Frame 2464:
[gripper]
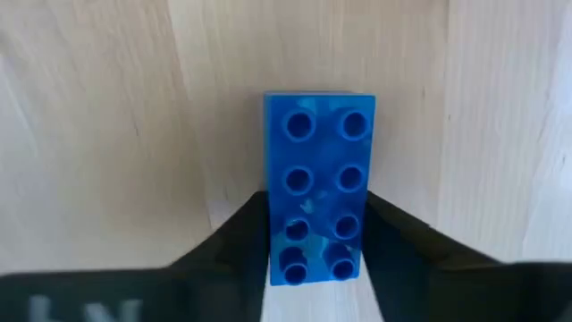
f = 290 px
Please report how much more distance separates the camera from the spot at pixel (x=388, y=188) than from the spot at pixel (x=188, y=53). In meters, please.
0.028 m

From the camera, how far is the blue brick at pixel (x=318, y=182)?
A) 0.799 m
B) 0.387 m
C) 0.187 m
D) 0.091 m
D

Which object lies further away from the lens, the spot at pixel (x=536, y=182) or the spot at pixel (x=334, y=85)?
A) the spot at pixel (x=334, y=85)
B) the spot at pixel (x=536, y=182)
B

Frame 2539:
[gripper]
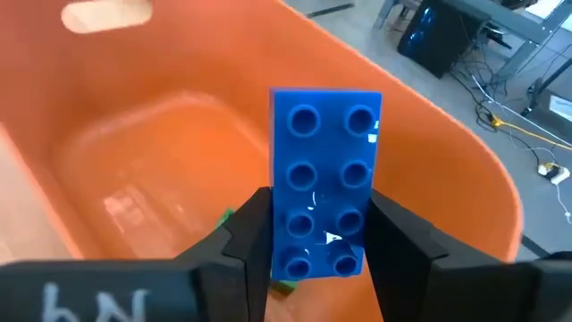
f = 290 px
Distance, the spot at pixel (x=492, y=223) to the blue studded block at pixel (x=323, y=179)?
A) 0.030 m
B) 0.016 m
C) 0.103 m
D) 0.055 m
C

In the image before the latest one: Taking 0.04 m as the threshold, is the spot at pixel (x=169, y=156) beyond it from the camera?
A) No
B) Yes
B

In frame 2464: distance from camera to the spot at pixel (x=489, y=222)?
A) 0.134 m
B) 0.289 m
A

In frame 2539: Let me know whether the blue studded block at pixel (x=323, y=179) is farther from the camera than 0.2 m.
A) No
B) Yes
A

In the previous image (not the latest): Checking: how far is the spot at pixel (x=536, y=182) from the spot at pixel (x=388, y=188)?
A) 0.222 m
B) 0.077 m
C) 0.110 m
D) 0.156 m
B

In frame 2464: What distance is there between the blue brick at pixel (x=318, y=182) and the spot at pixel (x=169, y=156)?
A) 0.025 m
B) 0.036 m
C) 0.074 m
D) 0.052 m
D

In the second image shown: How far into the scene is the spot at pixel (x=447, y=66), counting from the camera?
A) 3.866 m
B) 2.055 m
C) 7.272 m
B

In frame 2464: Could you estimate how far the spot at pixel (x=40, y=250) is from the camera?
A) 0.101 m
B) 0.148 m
A

